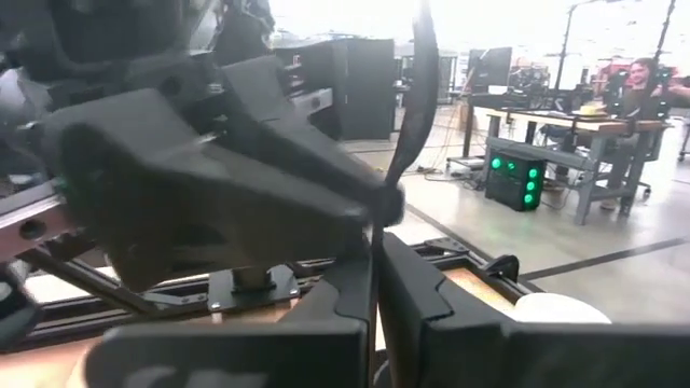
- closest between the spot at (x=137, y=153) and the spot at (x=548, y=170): the spot at (x=137, y=153)
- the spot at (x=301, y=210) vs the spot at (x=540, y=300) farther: the spot at (x=540, y=300)
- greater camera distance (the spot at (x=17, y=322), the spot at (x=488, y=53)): the spot at (x=488, y=53)
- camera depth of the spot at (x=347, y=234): 9 cm
